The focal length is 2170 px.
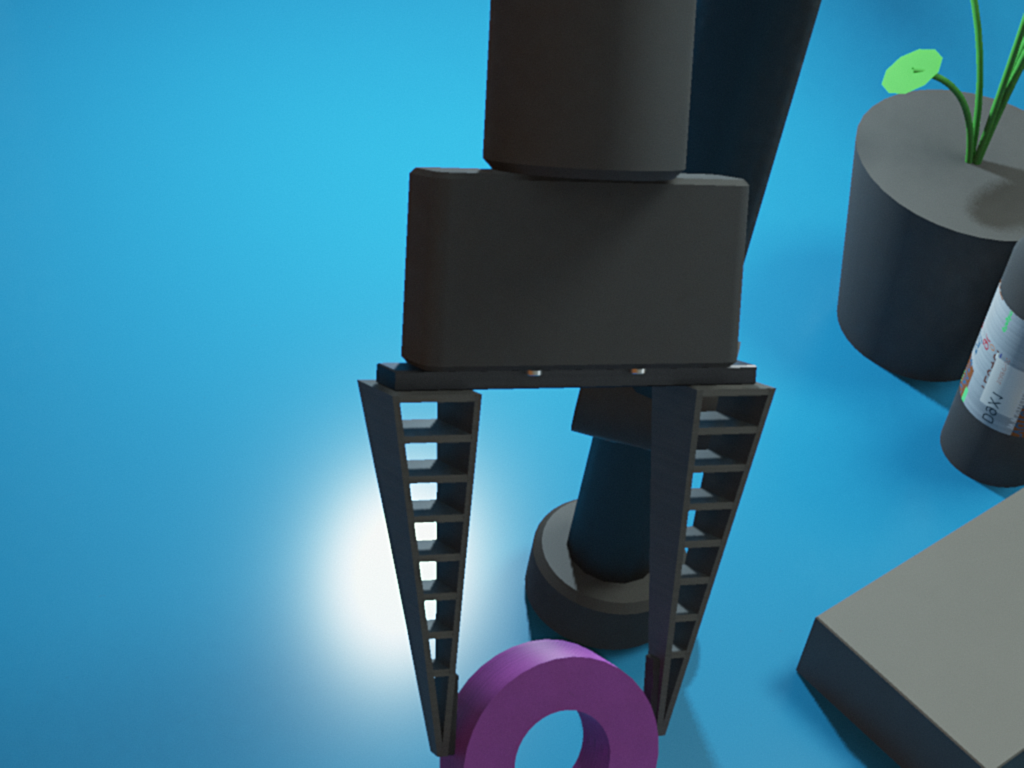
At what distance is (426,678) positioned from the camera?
637mm

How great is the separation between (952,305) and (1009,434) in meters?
0.082

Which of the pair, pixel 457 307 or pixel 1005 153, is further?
pixel 1005 153

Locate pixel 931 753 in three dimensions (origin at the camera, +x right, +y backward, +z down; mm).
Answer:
(201, -1042, 177)

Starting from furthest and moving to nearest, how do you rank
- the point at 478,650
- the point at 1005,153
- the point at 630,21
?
the point at 1005,153
the point at 478,650
the point at 630,21

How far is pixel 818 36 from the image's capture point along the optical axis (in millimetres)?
1537

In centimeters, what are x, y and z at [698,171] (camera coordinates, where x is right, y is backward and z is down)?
(7.5, -87.1, -8.5)

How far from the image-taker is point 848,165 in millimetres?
1428

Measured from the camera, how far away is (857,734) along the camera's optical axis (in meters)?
1.076

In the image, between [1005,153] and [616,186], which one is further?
[1005,153]

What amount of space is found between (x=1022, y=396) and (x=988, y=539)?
0.092 m

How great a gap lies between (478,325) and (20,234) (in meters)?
0.698

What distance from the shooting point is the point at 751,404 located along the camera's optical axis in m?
0.666

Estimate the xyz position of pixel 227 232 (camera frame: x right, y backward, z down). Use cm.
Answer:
(-16.8, -128.4, -9.0)

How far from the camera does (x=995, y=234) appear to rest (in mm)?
1184

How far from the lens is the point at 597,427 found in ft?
3.295

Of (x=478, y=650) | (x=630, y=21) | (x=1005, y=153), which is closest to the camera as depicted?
(x=630, y=21)

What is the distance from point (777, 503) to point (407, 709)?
10.15 inches

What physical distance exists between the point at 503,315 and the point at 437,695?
11.7cm

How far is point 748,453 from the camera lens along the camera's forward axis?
26.06 inches

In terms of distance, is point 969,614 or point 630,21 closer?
point 630,21

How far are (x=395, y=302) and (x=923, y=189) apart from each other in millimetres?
307

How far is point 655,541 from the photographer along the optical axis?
0.673 m
